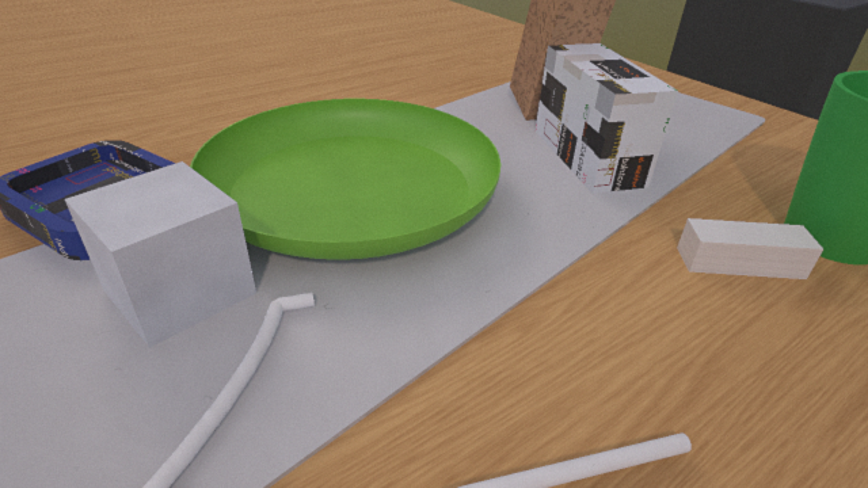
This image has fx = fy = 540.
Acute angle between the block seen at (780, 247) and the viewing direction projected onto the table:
87 degrees
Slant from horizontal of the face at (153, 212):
0 degrees
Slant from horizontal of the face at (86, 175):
1 degree
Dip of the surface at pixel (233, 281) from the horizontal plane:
90 degrees
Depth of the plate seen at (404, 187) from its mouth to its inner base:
23mm
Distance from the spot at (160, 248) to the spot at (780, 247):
300mm
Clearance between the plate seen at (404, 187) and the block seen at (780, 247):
108mm
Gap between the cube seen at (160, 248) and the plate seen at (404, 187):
4mm
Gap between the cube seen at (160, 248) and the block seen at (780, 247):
230mm
